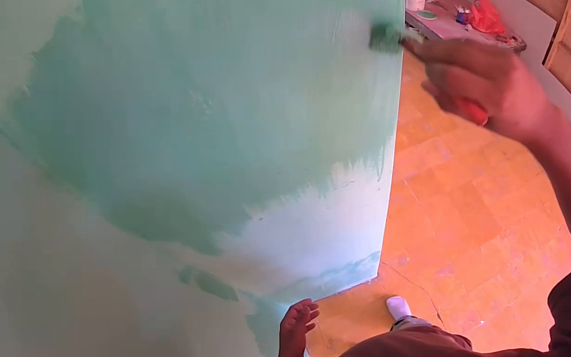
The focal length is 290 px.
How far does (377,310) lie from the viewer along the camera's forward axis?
1321 mm

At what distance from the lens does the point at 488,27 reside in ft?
5.456

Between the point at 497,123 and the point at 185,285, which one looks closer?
the point at 497,123

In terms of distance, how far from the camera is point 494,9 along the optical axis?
67.09 inches

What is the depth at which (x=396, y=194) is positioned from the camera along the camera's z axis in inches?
65.56

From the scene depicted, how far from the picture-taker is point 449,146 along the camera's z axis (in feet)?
5.589

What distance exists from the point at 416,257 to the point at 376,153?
1.203 m

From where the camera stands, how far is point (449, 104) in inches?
7.92

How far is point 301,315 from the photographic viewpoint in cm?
51.6

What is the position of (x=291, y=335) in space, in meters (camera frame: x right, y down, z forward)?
(0.002, 0.293, 0.478)

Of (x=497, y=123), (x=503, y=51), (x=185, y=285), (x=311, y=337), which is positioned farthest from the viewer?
(x=311, y=337)

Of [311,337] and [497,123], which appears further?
[311,337]

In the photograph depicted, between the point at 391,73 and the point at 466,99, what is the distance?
182 mm

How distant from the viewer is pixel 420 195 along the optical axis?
1.631 m

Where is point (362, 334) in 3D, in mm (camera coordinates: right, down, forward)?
(364, 796, 1261)

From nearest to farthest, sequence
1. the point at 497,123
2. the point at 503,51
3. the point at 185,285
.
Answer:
the point at 503,51
the point at 497,123
the point at 185,285

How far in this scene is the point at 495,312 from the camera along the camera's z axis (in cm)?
108.8

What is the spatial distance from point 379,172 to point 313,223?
0.190 m

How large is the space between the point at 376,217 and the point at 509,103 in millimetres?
594

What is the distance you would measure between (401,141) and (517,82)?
1.788 metres

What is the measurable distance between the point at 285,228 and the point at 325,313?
0.966m

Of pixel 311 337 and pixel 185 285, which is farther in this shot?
pixel 311 337

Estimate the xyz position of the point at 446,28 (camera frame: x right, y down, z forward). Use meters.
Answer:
(1.300, -1.274, 1.869)
